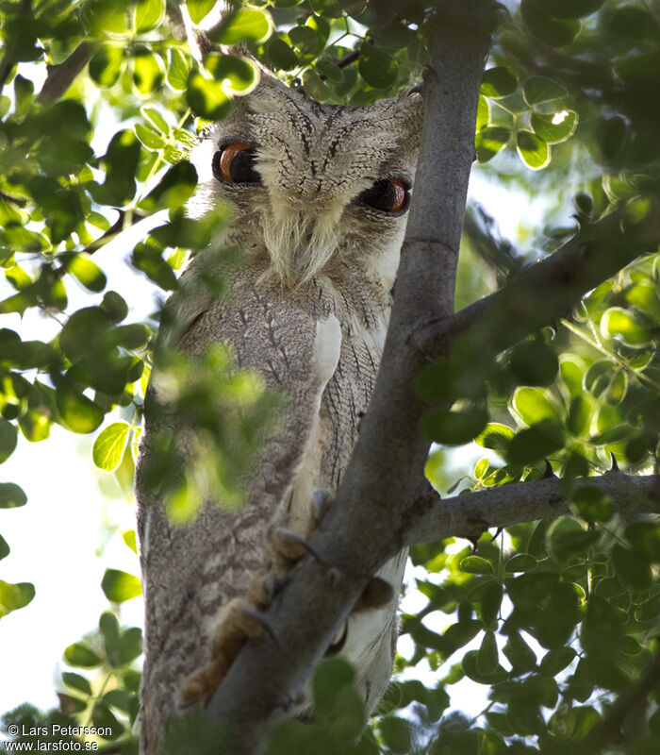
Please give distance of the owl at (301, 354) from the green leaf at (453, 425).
approx. 10.6 centimetres
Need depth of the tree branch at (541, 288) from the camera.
approx. 34.2 centimetres
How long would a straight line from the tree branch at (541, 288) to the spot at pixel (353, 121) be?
approx. 16.8 centimetres
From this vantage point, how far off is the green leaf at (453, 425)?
approx. 33.4 centimetres
